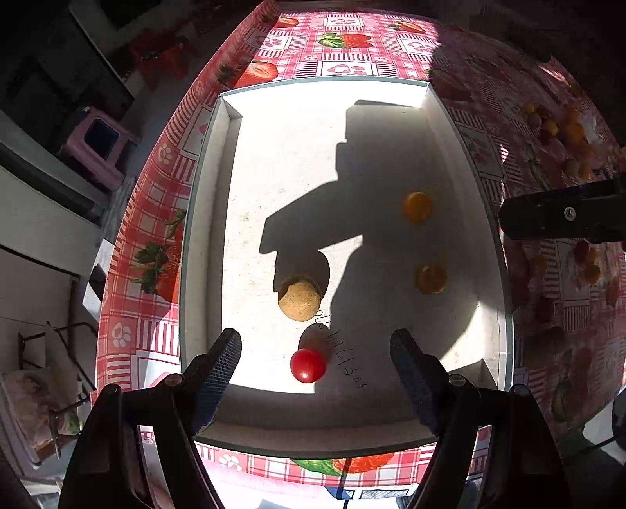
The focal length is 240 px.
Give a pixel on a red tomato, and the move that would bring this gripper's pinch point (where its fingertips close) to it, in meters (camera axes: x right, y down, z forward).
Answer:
(307,365), offset (-0.004, 0.022, 0.001)

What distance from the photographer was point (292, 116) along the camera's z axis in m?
0.203

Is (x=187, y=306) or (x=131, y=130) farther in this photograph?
(x=131, y=130)

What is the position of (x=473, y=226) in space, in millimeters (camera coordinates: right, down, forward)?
(120, -31, 153)

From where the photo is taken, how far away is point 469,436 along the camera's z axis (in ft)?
0.142

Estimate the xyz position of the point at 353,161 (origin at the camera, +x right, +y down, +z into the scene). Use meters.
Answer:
(0.031, -0.087, 0.183)

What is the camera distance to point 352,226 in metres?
0.170

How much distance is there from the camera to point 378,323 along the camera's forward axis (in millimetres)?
152

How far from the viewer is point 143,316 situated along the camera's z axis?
0.150 metres

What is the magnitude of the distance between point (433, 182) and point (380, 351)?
5.48 inches

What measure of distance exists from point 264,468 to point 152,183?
239 mm

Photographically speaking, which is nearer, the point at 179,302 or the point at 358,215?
the point at 179,302

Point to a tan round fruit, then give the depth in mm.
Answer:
(299, 298), 140 mm

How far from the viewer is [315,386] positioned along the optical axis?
0.477 feet

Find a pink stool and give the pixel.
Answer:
(99, 144)

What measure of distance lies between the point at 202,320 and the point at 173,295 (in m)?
0.036

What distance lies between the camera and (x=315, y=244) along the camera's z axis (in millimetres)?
169

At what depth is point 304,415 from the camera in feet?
0.462

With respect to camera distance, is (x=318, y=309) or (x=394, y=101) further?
(x=394, y=101)

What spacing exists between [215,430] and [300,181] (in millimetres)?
195

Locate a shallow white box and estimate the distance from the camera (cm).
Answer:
[204,234], 17.0 cm
